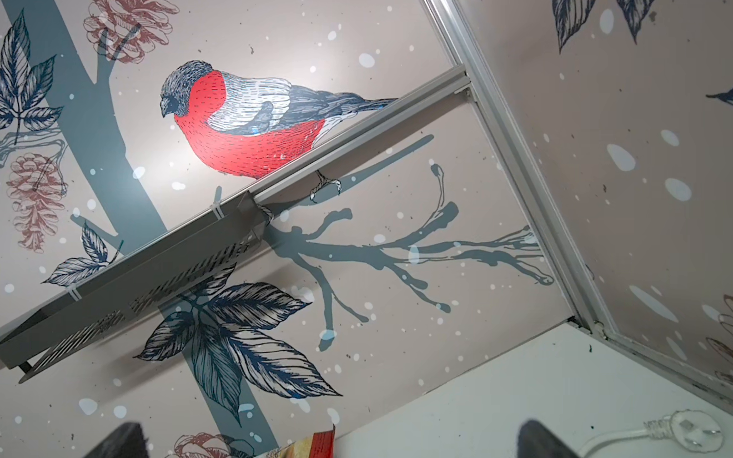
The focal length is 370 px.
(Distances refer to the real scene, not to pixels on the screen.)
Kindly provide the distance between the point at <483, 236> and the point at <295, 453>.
0.449 m

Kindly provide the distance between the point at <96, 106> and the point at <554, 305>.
0.871 m

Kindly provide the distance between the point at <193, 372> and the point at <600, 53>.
0.726 m

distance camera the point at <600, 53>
0.368 m

